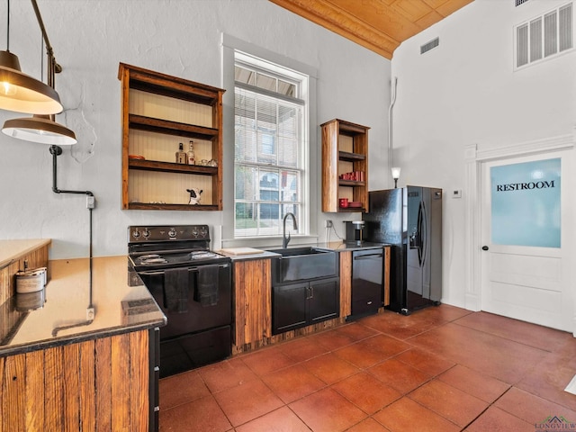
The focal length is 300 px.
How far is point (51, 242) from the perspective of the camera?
2496 mm

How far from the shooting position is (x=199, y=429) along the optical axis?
1.80 metres

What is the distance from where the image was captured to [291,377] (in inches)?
92.7

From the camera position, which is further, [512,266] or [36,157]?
[512,266]

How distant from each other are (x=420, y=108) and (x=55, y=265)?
16.0 feet

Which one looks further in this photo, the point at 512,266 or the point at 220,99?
the point at 512,266

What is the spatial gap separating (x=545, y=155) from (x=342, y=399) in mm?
3459

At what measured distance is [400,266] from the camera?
12.7 ft

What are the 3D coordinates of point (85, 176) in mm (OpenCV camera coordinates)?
(-1783, -345, 2654)

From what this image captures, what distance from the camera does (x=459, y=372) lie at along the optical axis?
2402mm

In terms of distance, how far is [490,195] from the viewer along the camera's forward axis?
12.7ft

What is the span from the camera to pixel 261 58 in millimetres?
3637

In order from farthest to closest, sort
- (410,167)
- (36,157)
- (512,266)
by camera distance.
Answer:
(410,167)
(512,266)
(36,157)

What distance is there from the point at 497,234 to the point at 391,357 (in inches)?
91.7

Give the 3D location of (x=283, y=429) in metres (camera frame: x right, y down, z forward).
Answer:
(-0.02, 1.27, 1.78)

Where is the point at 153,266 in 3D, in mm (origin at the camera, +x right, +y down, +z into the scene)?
(-1025, 388, 2293)

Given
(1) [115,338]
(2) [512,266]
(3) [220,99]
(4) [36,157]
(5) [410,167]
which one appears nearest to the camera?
(1) [115,338]

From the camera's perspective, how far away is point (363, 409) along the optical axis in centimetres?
197

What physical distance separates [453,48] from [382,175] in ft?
6.52

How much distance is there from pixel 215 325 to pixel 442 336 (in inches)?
90.7

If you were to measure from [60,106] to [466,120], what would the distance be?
4424 millimetres

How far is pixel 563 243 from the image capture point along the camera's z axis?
3240mm

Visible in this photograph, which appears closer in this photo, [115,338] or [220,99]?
[115,338]
